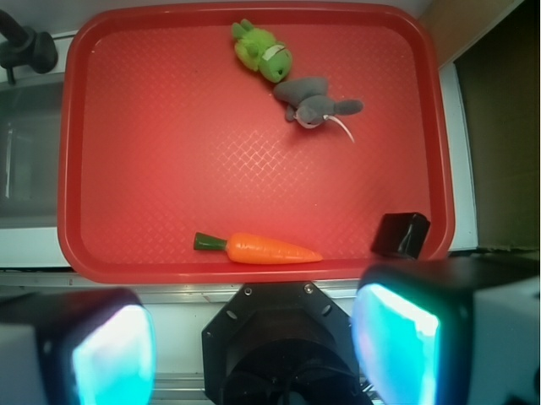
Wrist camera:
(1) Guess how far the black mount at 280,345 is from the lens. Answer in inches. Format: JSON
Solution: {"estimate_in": 7.7}
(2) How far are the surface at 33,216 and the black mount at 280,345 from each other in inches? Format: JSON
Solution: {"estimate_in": 11.5}
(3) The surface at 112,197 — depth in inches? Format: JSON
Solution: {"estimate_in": 11.4}
